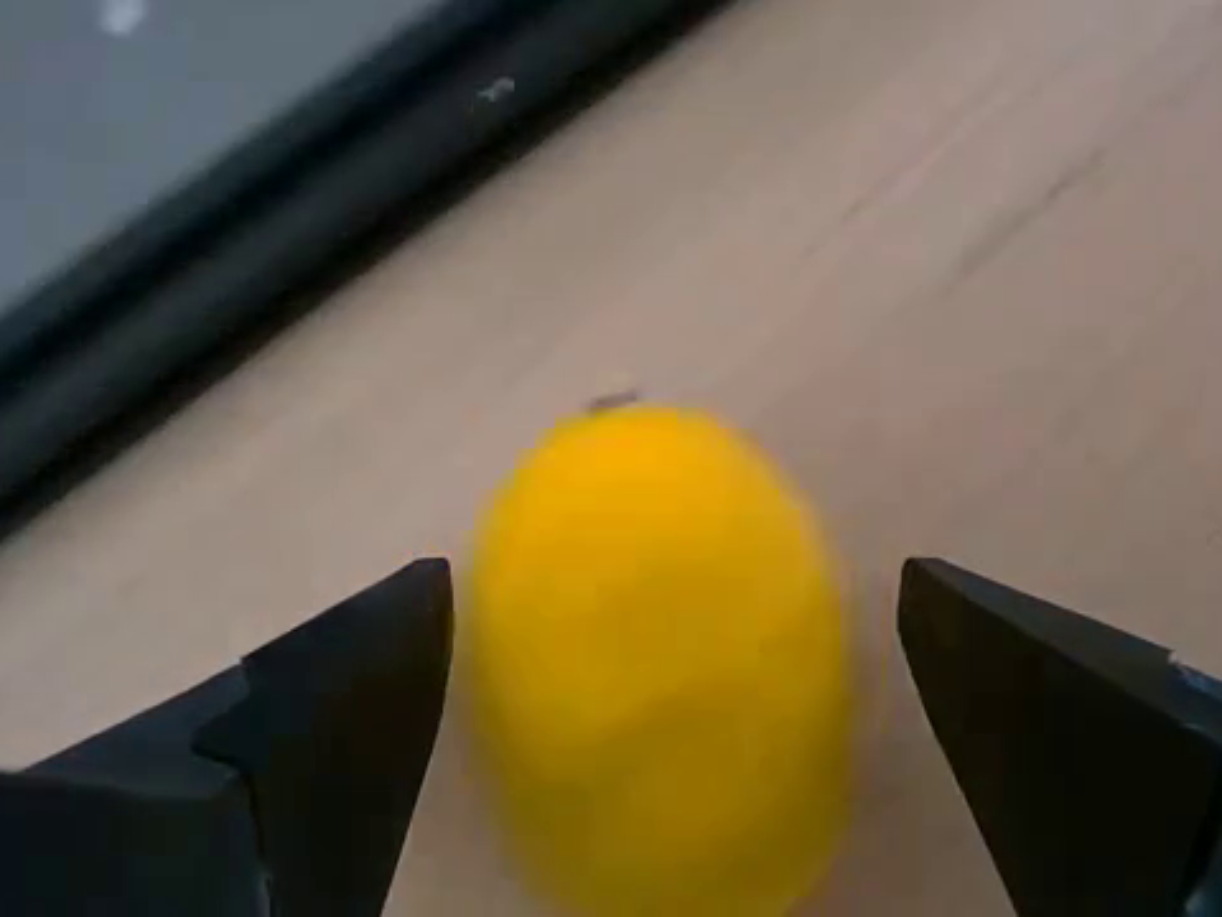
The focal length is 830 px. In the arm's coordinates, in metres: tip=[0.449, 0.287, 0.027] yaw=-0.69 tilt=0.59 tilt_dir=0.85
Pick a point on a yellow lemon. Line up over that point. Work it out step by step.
Yellow lemon: at (658, 648)
Going straight down, the gripper lands at: (676, 612)
Gap right in the image: about -0.003 m
Gap up in the image: about -0.005 m
Image right, in the arm's axes = (cos(yaw), sin(yaw)) = (cos(-0.69), sin(-0.69)) = (0.771, -0.637)
Image up, in the arm's axes = (-sin(yaw), cos(yaw)) = (0.637, 0.771)
Move = gap right * image right + gap up * image up = -0.003 * (0.771, -0.637) + (-0.005) * (0.637, 0.771) = (-0.005, -0.002) m
Goal = tip + move = (0.449, 0.287) + (-0.005, -0.002) = (0.444, 0.285) m
Distance to move = sqrt((-0.005)^2 + (-0.002)^2) = 0.005 m
Lined up to begin with (within 0.02 m)? 0.005 < 0.02, so yes
